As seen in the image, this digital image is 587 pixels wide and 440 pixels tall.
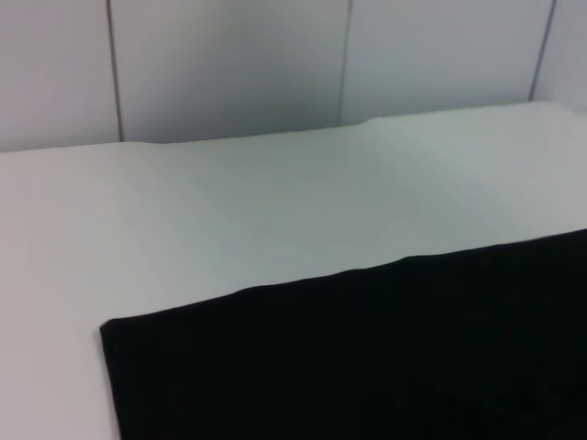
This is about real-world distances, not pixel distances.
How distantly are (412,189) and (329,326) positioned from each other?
283 millimetres

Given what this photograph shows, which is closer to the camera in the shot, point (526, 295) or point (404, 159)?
point (526, 295)

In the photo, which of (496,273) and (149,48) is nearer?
(496,273)

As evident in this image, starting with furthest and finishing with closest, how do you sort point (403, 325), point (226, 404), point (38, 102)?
point (38, 102), point (403, 325), point (226, 404)

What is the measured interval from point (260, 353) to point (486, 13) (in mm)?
751

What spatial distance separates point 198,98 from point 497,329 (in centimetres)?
51.4

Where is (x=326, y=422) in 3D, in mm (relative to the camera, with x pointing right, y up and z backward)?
(24, -122, -343)

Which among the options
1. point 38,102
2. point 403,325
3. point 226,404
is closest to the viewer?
point 226,404

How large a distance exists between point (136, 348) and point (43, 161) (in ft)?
1.24

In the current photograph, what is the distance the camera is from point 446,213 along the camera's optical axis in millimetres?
604

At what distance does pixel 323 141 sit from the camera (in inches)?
31.04

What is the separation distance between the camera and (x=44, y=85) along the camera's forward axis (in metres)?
0.69

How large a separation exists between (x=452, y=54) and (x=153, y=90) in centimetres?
48.7

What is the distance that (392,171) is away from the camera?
699 millimetres

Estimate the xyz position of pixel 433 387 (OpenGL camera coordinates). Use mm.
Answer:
(97, -109, -374)

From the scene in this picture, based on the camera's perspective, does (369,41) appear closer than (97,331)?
No

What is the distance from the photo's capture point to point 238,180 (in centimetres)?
65.8

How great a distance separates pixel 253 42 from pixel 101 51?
0.20m

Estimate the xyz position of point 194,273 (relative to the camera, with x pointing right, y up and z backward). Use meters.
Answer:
(-0.079, -0.044, -0.481)

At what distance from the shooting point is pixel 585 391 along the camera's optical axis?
378mm

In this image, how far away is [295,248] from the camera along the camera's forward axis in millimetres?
524

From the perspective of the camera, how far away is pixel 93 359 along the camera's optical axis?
1.259ft

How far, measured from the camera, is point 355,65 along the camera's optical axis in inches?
33.50
